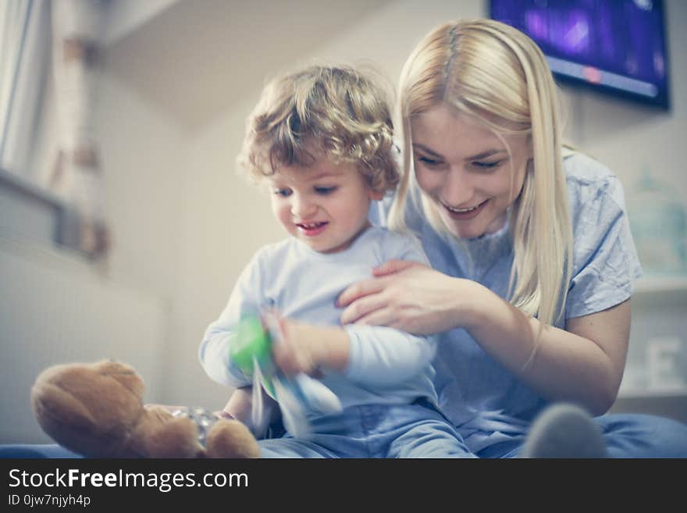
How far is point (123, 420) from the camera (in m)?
0.53
